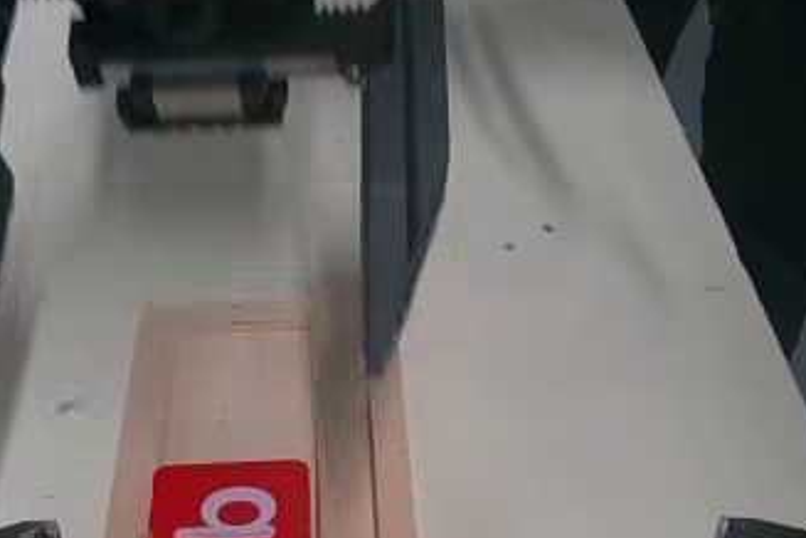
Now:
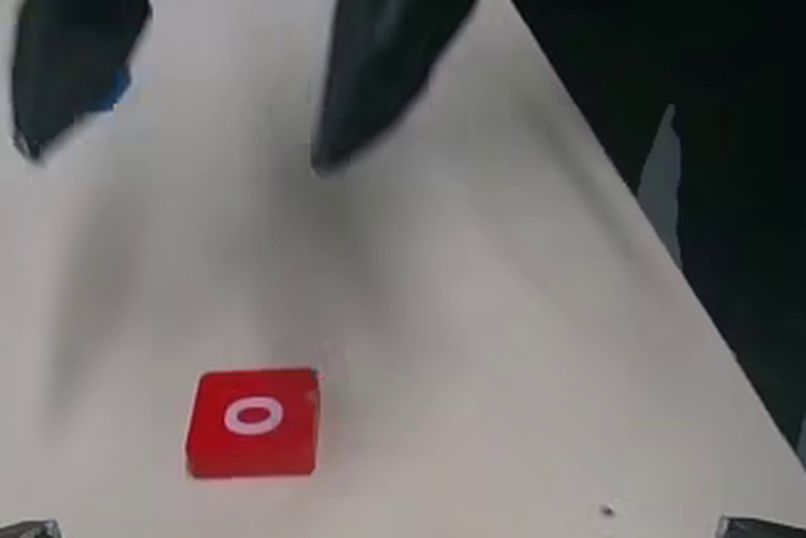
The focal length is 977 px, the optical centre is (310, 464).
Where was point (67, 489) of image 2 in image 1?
[129, 269]
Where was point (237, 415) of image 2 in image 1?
moved
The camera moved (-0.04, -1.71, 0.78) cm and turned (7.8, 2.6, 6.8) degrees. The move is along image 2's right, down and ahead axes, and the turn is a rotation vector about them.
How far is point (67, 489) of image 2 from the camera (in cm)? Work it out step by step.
Same point in image 1: (129, 269)
Lens distortion: small
Corrected for the turn = (129, 269) rotated by (-7.8, -2.6, -6.8) degrees = (72, 428)
Parallax in y = 428 - 489 = -61 px
Pixels from centre = 428 - 464 = -36 px
Depth = (focal length · move down - pixels from centre · move ahead) / parallax = (977 · (-1.71) - (-36) · 0.78) / (-61) = (-1670.67 - (-28.08)) / (-61) = -1642.59 / (-61) = 26.9 cm
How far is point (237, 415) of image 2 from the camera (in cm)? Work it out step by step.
Same point in image 1: it moved, so can't triangulate
Depth ≈ 27.1 cm
